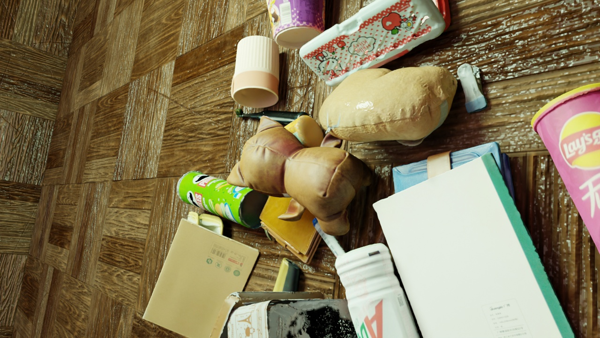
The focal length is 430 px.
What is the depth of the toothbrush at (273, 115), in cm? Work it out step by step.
Edge pixels: (235, 111), (308, 115)
Real size parallel to the image plane ≈ 13.4 cm
Apparent size = √((308 − 235)² + (115 − 111)²) = 73 px
Depth = focal length × real size ÷ apparent size = 430 × 13.4 ÷ 73 = 78.9 cm
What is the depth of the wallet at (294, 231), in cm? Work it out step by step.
Edge pixels: (265, 205), (318, 246)
Real size parallel to the image plane ≈ 10.5 cm
Apparent size = √((318 − 265)² + (246 − 205)²) = 67 px
Depth = focal length × real size ÷ apparent size = 430 × 10.5 ÷ 67 = 67.4 cm
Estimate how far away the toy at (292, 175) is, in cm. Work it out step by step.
Edge pixels: (228, 174), (349, 227)
Real size parallel to the image plane ≈ 18.5 cm
Apparent size = √((349 − 228)² + (227 − 174)²) = 132 px
Depth = focal length × real size ÷ apparent size = 430 × 18.5 ÷ 132 = 60.3 cm
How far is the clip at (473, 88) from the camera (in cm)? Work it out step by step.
Edge pixels: (466, 63), (478, 111)
Real size parallel to the image plane ≈ 5.7 cm
Apparent size = √((478 − 466)² + (111 − 63)²) = 49 px
Depth = focal length × real size ÷ apparent size = 430 × 5.7 ÷ 49 = 50.0 cm
